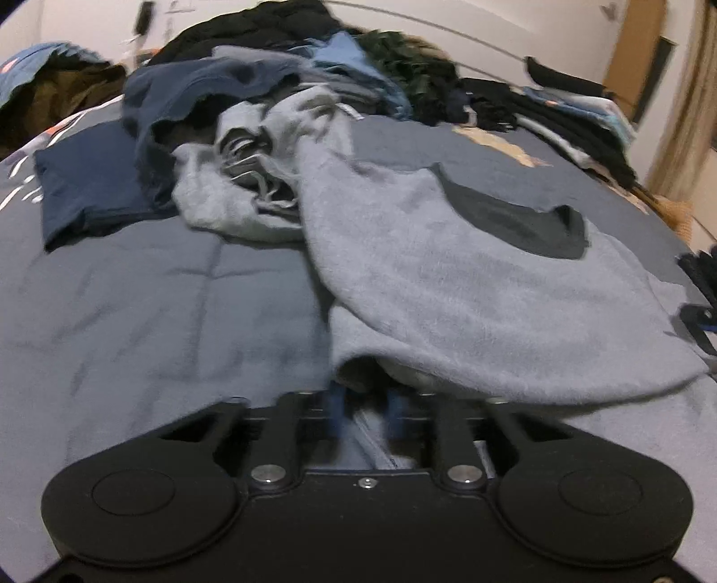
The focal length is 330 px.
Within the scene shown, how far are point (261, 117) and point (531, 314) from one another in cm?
26.6

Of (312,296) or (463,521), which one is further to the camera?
(312,296)

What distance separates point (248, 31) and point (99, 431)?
4.151 ft

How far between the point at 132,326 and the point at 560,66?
223.8cm

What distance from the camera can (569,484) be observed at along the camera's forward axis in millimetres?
48

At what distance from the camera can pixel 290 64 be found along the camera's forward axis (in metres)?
0.278

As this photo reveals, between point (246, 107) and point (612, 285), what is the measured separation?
0.410 meters

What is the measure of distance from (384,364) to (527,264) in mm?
201

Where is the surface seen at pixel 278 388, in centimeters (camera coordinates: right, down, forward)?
(-4.0, 4.3, 14.3)

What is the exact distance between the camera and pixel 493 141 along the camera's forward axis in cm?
67.8

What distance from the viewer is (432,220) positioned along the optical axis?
0.276 meters

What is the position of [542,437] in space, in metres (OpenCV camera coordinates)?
(0.046, 0.038, 0.073)

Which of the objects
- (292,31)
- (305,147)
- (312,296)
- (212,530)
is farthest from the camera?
(292,31)

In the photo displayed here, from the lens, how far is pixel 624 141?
76.2 centimetres

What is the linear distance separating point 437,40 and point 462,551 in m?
1.802

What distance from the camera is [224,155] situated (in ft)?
0.722

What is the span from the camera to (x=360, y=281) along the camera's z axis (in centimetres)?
15.8

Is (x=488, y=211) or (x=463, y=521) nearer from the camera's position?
(x=463, y=521)

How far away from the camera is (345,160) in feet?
0.739

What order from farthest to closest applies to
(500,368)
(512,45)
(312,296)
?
(512,45) → (312,296) → (500,368)

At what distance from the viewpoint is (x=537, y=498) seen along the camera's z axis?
0.047m

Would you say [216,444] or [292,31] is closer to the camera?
[216,444]

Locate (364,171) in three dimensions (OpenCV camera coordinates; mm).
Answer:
(-2, -108, 282)
